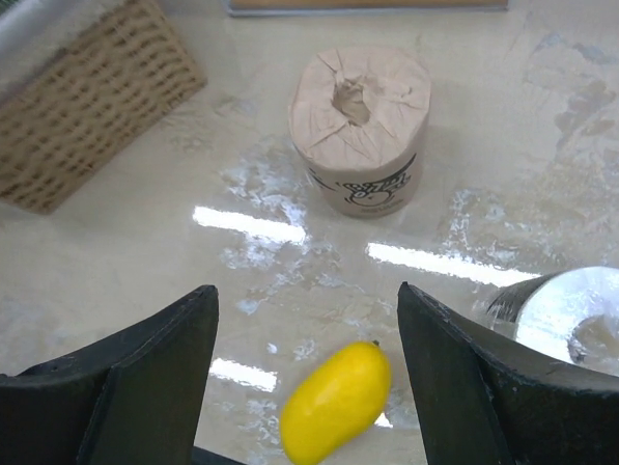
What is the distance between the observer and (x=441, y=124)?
1.297 ft

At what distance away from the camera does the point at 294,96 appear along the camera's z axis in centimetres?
30.7

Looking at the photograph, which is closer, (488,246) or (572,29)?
(488,246)

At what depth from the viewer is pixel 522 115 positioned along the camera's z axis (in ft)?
1.252

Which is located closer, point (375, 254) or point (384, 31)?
point (375, 254)

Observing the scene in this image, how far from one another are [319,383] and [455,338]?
0.818 feet

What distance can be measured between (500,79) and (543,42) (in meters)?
0.054

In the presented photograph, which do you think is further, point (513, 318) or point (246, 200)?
point (246, 200)

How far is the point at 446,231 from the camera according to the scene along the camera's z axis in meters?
0.374

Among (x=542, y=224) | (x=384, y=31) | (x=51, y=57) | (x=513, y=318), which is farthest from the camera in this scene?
(x=384, y=31)

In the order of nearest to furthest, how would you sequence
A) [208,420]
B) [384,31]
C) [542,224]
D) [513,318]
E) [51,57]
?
[513,318] → [51,57] → [542,224] → [208,420] → [384,31]

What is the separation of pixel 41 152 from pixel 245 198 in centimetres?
20.2

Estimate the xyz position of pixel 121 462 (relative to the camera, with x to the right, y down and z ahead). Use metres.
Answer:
(-0.035, 0.043, 0.074)

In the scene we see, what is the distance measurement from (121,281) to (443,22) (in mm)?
428

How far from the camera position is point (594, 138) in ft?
1.195

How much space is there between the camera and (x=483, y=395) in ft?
0.247

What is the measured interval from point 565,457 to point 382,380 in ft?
0.899

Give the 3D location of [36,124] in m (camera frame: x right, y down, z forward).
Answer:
(-0.249, -0.099, 0.371)

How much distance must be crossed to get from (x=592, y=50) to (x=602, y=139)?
8.8 cm

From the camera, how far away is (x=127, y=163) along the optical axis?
1.507 feet

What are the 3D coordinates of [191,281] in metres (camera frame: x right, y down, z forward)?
(-0.121, 0.050, 0.415)

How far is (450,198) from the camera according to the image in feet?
1.245

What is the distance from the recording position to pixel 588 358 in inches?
9.57
